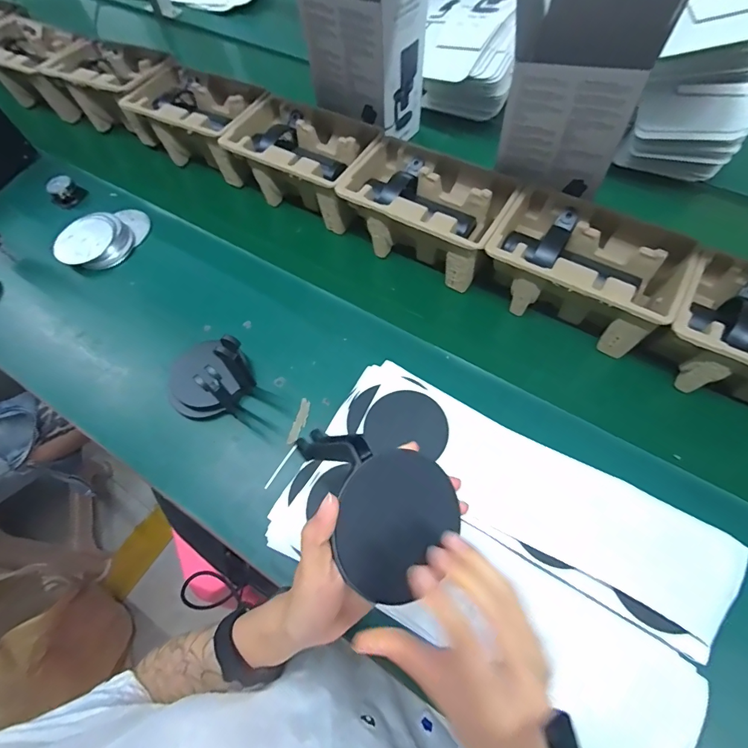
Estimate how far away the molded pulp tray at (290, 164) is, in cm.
68.6
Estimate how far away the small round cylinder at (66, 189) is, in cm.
74.1
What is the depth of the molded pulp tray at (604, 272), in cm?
55.8
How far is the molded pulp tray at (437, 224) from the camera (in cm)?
62.5
